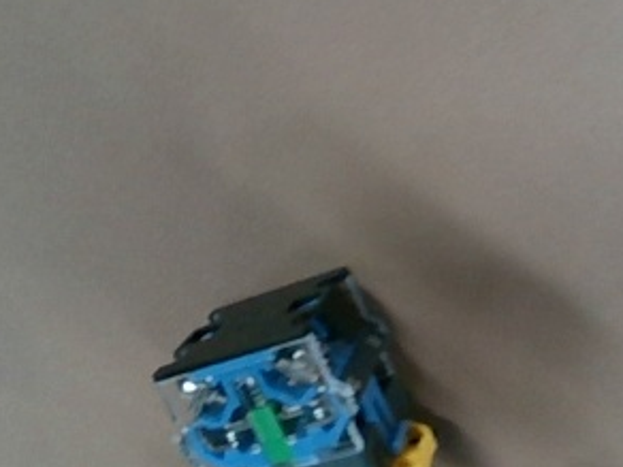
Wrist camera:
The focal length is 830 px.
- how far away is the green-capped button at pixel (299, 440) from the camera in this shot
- ~5.9 in.
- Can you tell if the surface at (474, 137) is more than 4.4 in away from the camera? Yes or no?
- Yes.
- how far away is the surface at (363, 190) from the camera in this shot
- ~6.2 in.
